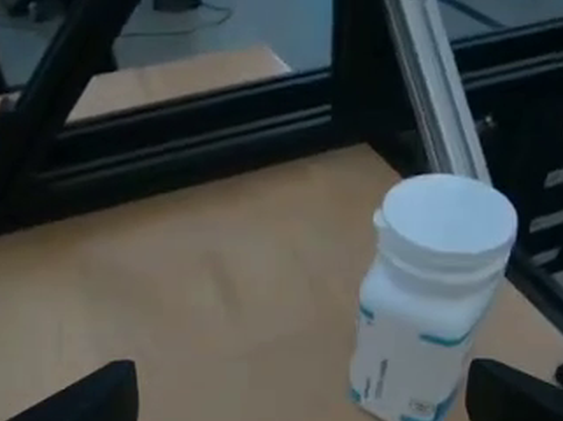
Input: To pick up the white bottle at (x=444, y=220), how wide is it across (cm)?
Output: around 3.6 cm
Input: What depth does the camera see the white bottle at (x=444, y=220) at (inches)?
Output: around 6.3 in
